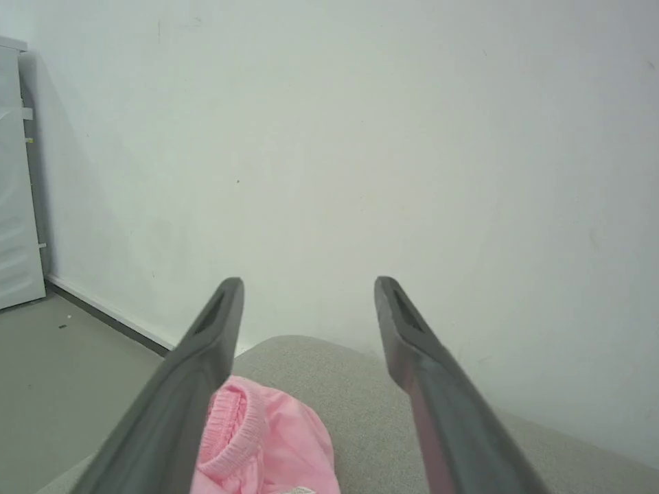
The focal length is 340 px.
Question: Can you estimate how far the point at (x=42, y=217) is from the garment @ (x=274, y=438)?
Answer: 1.576 m

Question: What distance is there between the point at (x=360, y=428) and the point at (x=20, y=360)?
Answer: 1.253 m

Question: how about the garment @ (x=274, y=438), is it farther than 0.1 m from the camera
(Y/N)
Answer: Y

